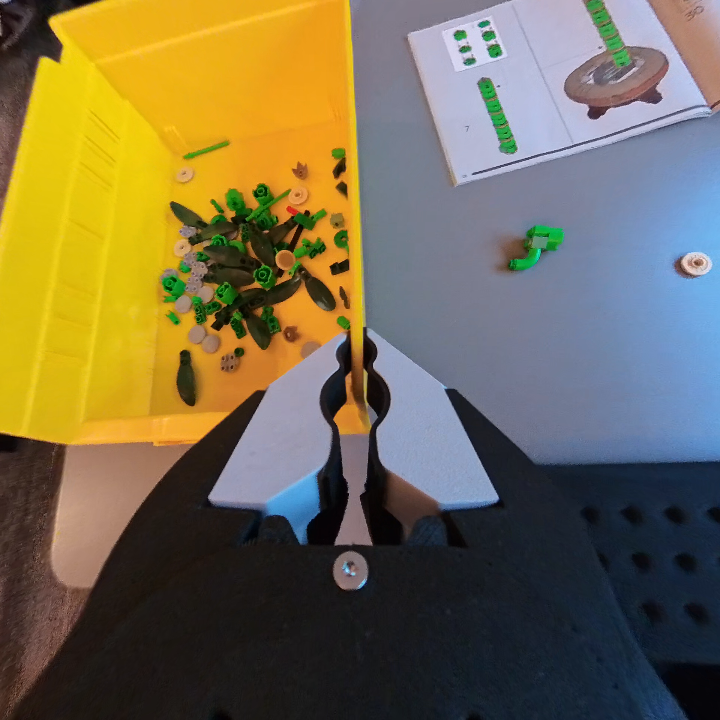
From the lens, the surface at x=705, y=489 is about 6.7 inches away.
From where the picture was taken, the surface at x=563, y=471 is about 7.4 inches away.
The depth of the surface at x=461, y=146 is 10.2 inches.
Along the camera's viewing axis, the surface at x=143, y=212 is 10.4 inches out.
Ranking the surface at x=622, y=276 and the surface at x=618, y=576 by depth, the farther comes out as the surface at x=622, y=276.
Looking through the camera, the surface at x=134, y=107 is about 10.2 inches away.
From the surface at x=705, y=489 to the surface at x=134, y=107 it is 19.4 inches.
